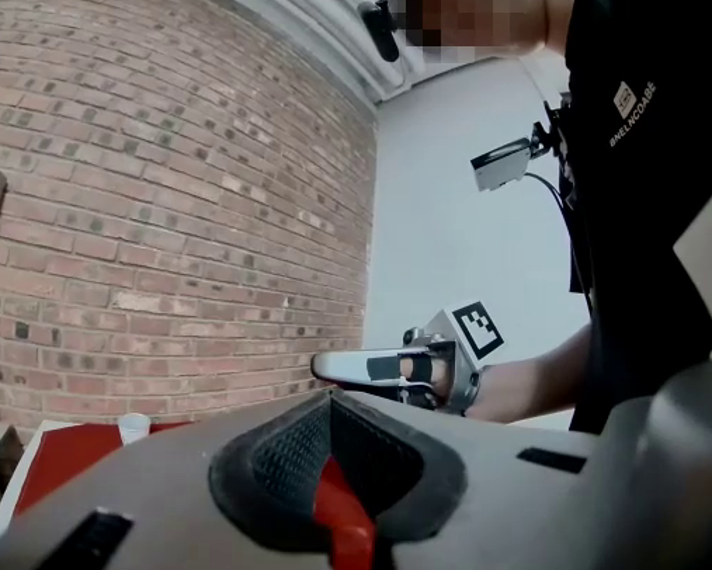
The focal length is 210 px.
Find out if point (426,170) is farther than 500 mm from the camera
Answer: Yes
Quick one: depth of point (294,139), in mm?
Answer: It's roughly 770 mm from the lens.
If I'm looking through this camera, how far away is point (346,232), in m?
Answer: I'd say 1.04 m.
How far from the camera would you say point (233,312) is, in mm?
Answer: About 592 mm.
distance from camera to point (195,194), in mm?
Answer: It's 487 mm away.
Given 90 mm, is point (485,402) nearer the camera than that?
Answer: No
